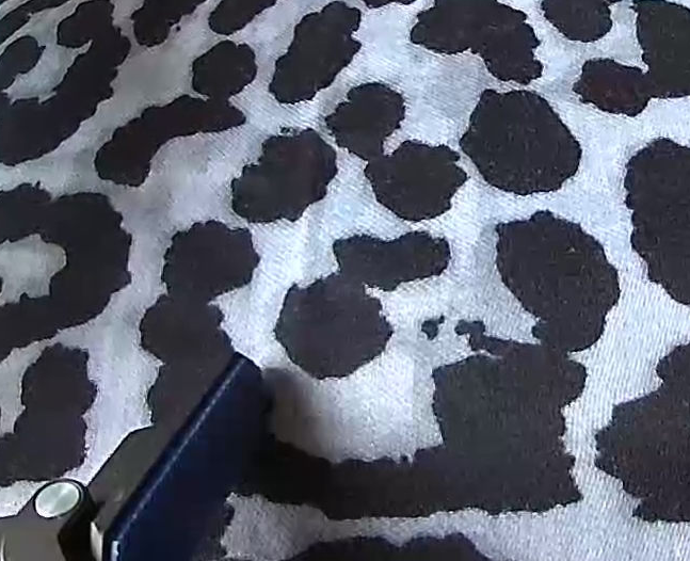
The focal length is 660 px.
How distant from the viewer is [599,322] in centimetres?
11.2

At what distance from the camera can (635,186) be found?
4.77 inches

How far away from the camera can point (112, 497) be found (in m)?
0.081

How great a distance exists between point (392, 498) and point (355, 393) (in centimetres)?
2.1

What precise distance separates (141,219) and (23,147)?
5.4cm

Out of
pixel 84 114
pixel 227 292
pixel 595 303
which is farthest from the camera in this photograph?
pixel 84 114

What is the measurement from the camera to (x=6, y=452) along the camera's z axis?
128 millimetres

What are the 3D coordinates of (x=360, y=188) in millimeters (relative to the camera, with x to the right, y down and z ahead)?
(3, -19, 137)

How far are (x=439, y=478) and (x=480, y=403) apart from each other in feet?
0.049

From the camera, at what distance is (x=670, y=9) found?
139mm

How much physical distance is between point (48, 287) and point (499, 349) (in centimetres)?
10.3

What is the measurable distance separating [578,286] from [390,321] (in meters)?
0.035

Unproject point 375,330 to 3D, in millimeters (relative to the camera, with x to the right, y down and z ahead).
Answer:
(6, 9, 122)

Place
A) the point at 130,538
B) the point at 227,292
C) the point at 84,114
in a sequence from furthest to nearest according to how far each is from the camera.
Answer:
1. the point at 84,114
2. the point at 227,292
3. the point at 130,538

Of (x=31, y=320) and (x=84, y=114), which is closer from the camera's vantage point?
(x=31, y=320)

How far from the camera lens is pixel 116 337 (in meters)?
0.135

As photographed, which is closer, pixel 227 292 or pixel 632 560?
pixel 632 560

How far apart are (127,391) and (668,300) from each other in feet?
0.351

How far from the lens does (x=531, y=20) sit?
147 mm

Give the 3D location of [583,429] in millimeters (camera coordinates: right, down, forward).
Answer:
(39, 26, 105)

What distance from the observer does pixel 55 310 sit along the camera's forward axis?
5.59 inches

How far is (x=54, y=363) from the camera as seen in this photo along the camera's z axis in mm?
136

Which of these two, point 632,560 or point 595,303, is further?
point 595,303
